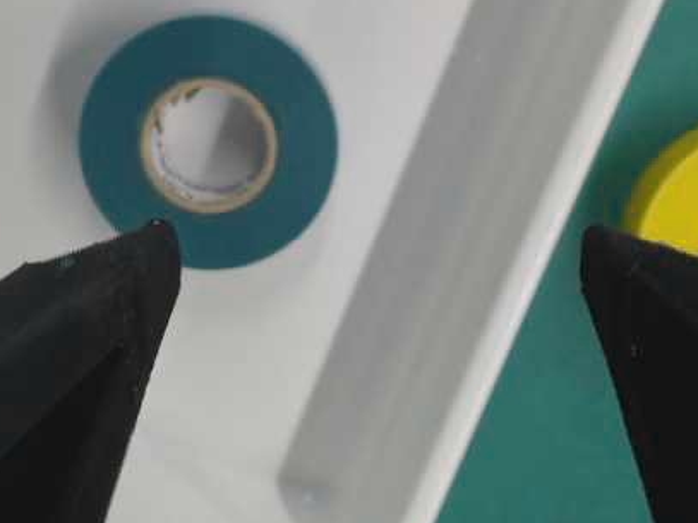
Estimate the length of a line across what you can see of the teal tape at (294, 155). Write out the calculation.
Actual span ≈ 7.0 cm
Edge pixels: (94, 77), (324, 200)
Span in pixels = √((324 - 94)² + (200 - 77)²) = 261 px
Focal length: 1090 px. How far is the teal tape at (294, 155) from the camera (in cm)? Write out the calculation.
Distance = focal length · actual span / span in pixels = 1090 · 7.0 / 261 = 29.2 cm
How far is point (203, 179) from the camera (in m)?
0.315
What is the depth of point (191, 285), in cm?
32.3
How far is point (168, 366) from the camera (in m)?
0.328
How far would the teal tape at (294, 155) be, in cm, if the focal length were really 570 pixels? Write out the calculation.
Distance = focal length · actual span / span in pixels = 570 · 7.0 / 261 = 15.3 cm
